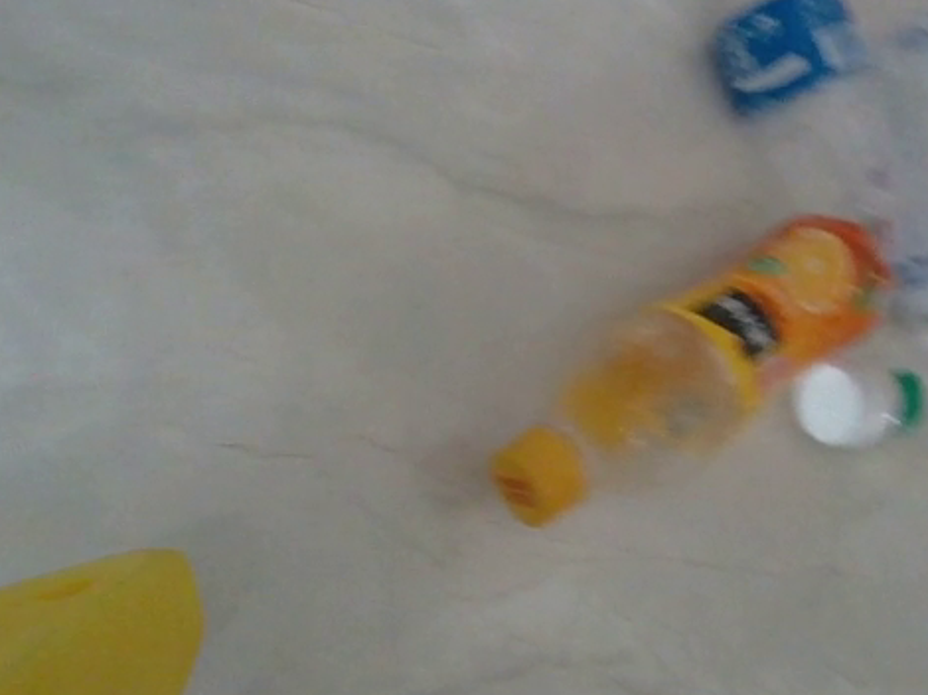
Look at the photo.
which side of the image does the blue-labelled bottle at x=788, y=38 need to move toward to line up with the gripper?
left
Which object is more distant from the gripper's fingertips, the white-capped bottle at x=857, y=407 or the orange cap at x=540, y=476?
the white-capped bottle
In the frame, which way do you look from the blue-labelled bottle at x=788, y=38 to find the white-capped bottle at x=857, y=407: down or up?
down
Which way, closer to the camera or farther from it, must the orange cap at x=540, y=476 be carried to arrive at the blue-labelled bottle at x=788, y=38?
farther
